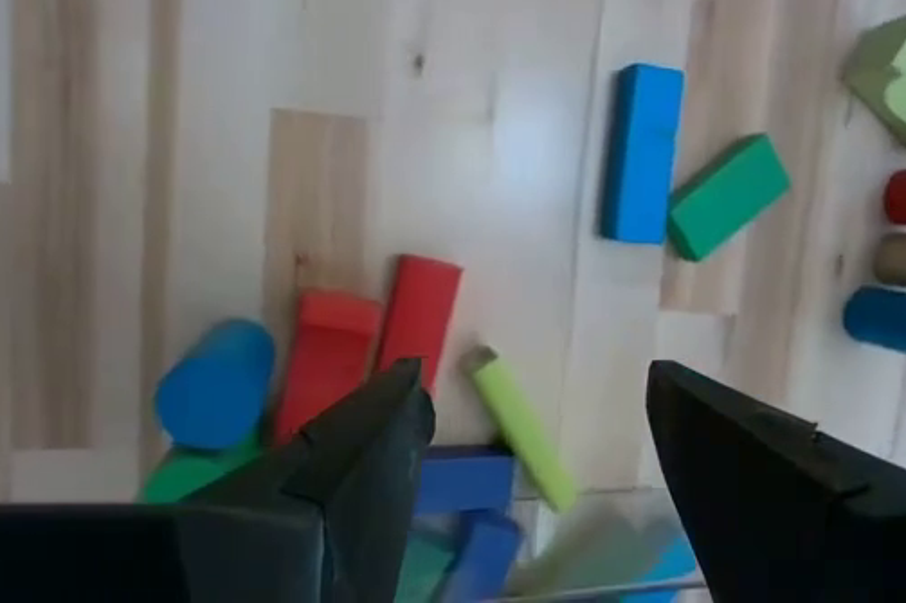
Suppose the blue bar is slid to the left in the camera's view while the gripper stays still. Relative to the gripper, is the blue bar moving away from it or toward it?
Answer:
Toward it.
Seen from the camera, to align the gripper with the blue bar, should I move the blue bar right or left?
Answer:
Left.
